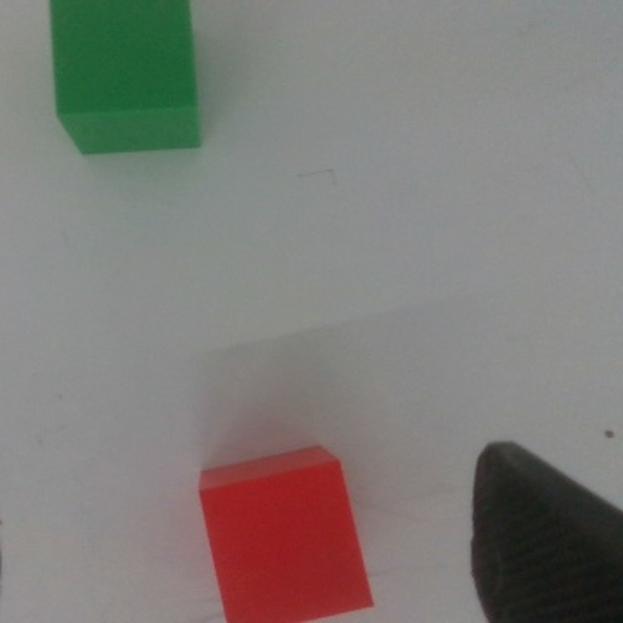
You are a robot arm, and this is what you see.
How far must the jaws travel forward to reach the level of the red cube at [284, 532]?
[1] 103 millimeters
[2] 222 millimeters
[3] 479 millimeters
1
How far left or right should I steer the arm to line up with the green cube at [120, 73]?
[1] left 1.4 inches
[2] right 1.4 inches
1
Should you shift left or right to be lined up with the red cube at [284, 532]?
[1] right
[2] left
1
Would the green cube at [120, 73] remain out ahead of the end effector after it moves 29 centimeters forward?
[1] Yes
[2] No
2
